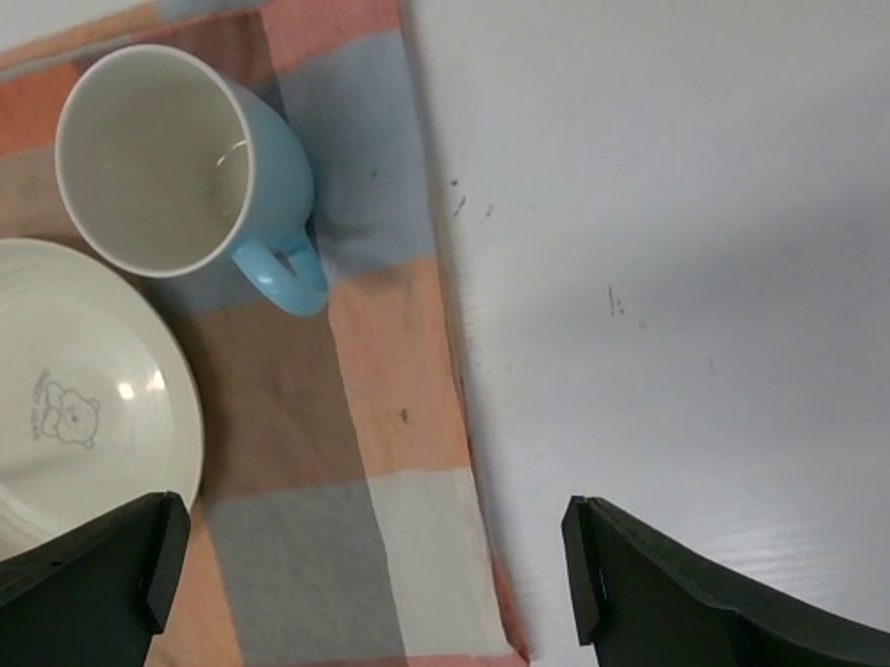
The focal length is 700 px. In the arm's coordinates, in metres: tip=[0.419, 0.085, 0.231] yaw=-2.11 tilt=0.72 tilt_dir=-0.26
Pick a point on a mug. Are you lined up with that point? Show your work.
Mug: at (182, 173)
Where the gripper would land if it went straight down: (492, 387)
Gap right in the picture ~ -0.143 m
Gap up in the picture ~ 0.102 m
Picture right, in the arm's axes = (cos(yaw), sin(yaw)) = (cos(-2.11), sin(-2.11)) = (-0.513, -0.858)
Picture up, in the arm's axes = (-sin(yaw), cos(yaw)) = (0.858, -0.513)
Move = gap right * picture right + gap up * picture up = -0.143 * (-0.513, -0.858) + 0.102 * (0.858, -0.513) = (0.161, 0.070) m
New position = tip + move = (0.419, 0.085) + (0.161, 0.070) = (0.580, 0.155) m
Distance to move = sqrt(0.161**2 + 0.070**2) = 0.176 m
Lined up (within 0.02 m)? 0.176 >= 0.02, so no
